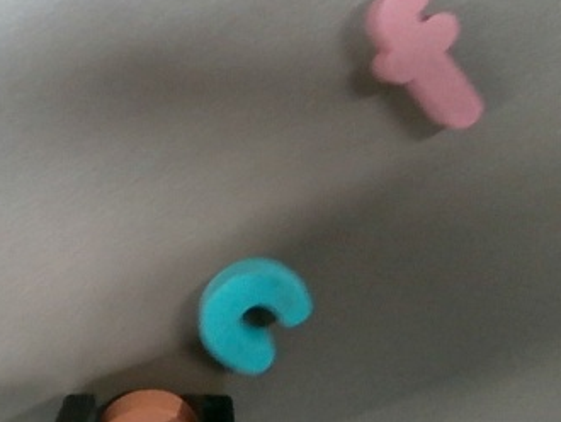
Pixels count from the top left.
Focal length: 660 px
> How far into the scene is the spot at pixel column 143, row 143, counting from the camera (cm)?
Roughly 13.9 centimetres.
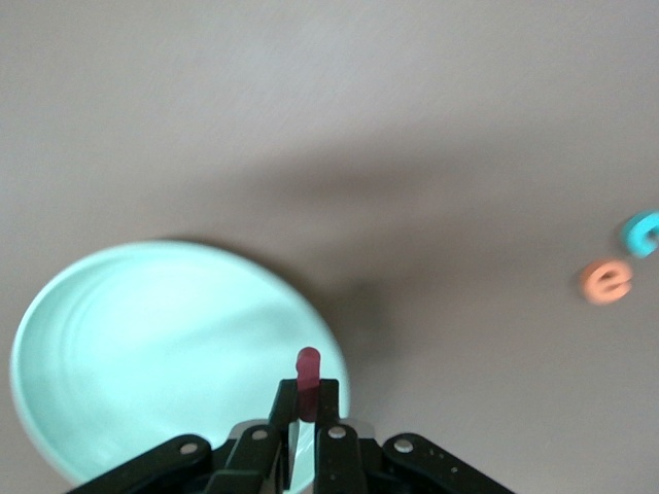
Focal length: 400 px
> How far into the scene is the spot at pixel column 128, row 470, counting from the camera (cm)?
Roughly 9.9 centimetres.
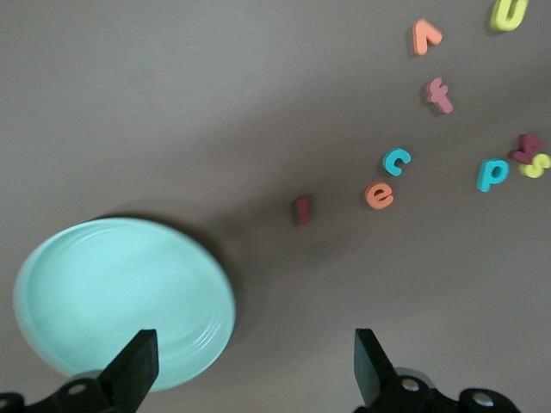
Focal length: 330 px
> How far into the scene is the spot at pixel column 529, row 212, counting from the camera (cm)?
Roughly 34.4 centimetres.
